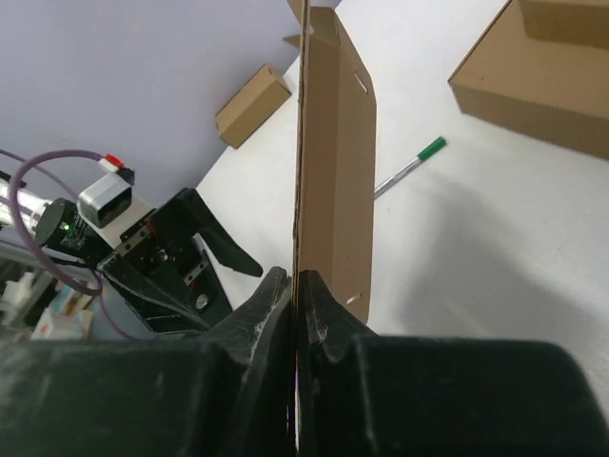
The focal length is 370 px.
Can you tell if pixel [456, 319] is closer to the camera than pixel [185, 47]?
=> Yes.
Can you tell if pixel [383, 349] is closer to the camera than pixel [500, 255]?
=> Yes.
Can you tell if pixel [206, 20] is closer to the camera than pixel [257, 300]?
=> No.
the depth at pixel [76, 174]? A rough figure will do. Reply in plain English.
=> Approximately 85cm.
